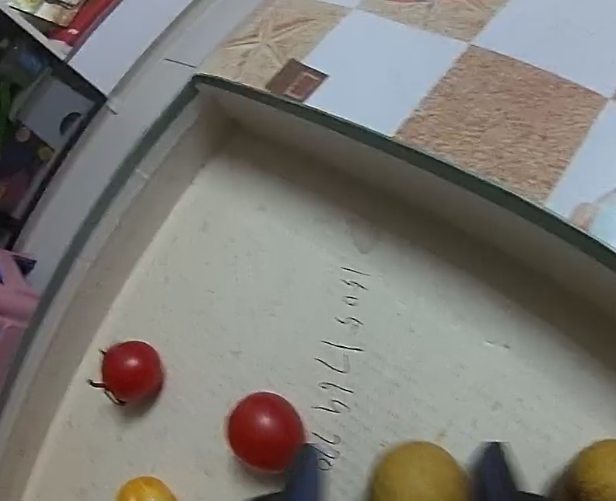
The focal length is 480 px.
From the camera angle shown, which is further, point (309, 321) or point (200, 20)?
point (200, 20)

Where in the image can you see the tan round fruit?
(418, 492)

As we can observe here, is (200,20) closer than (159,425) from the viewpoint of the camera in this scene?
No

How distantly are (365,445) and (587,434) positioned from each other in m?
0.064

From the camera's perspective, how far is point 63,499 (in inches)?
6.92

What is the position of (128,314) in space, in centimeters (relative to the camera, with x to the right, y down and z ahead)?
(-7.7, 2.4, 19.3)

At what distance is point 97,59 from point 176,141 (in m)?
1.299

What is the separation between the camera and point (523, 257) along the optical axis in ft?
0.403

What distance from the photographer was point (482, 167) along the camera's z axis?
0.154 metres

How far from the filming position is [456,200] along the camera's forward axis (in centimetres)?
12.6

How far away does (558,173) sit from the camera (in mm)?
142

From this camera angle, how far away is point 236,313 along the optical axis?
166mm

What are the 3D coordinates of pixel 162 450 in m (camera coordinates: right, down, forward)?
(-0.056, 0.070, 0.159)

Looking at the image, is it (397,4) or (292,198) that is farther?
(397,4)

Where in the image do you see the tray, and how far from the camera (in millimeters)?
(470,187), 117 millimeters

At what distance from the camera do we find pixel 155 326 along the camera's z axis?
7.18 inches

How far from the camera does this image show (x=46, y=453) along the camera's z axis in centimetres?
19.1

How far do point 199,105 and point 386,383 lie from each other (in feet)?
0.435

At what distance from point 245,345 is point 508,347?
8.6cm
